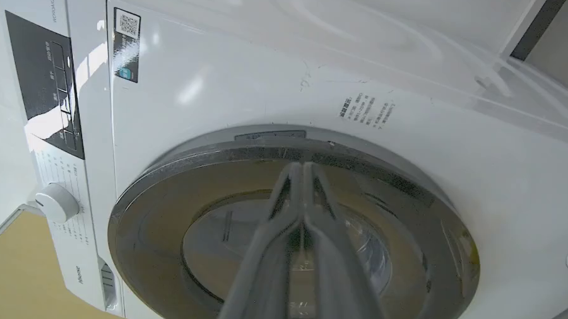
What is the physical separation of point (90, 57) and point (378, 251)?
40.5cm

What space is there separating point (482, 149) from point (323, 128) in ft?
0.54

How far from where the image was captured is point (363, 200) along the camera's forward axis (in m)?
0.32

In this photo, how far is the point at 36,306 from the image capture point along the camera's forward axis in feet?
3.40

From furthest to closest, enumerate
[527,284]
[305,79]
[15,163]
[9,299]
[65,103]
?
[15,163]
[9,299]
[527,284]
[65,103]
[305,79]

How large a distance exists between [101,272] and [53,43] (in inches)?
15.61

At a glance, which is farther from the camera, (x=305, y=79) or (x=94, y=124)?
(x=94, y=124)

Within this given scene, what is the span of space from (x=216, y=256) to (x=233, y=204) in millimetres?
131

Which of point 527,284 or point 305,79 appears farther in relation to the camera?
point 527,284

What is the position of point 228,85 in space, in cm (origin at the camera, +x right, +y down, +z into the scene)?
(-5.2, -7.0, 29.4)

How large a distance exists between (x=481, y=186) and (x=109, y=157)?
1.409ft

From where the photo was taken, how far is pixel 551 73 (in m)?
0.62

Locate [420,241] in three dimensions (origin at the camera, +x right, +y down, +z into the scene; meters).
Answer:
(0.156, 0.094, 0.348)

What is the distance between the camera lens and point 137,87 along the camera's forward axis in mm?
309

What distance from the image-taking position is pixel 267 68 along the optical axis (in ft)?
0.92

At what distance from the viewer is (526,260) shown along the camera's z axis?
0.40 m

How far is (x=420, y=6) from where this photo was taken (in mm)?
680

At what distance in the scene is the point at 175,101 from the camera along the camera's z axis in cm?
31.1

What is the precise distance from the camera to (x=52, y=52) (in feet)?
1.01

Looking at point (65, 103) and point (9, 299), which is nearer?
point (65, 103)

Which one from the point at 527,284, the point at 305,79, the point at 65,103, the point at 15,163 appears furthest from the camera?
the point at 15,163

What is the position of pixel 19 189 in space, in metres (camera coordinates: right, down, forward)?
(-1.082, 0.123, 1.280)

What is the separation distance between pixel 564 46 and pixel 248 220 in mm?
736
